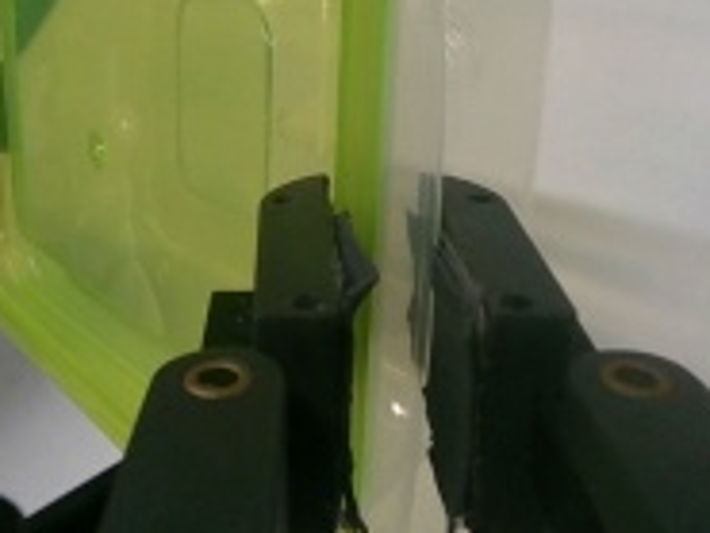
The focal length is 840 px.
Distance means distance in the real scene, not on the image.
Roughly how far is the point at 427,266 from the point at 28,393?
0.27 m

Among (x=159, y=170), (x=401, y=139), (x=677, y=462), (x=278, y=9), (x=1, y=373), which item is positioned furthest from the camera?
(x=1, y=373)

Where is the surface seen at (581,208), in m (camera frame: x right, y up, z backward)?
(0.052, 0.014, -0.194)

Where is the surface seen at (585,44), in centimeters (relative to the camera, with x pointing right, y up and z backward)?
(5.8, 5.7, -21.1)

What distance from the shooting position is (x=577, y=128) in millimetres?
203

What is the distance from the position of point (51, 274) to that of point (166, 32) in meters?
0.08

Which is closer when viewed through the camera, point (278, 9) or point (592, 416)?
point (592, 416)

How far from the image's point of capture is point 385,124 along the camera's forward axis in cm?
9.1

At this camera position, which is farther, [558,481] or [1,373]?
[1,373]

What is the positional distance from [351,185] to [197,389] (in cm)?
3.5

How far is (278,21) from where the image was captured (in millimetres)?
152

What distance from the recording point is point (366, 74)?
0.297ft

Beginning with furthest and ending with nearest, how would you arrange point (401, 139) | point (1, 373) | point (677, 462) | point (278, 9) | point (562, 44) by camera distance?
point (1, 373), point (562, 44), point (278, 9), point (401, 139), point (677, 462)

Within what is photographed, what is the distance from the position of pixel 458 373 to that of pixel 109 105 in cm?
12.5

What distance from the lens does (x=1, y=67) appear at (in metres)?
0.19

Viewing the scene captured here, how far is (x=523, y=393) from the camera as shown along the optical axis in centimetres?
7.8

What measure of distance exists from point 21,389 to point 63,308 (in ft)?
0.47

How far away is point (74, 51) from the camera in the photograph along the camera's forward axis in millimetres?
180

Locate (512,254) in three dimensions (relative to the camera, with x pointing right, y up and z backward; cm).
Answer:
(1.6, 0.1, -8.9)

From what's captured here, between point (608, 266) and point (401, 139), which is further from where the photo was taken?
point (608, 266)

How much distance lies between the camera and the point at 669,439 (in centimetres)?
6.5

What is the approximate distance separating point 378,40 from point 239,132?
80mm

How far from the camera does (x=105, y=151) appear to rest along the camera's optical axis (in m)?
0.18
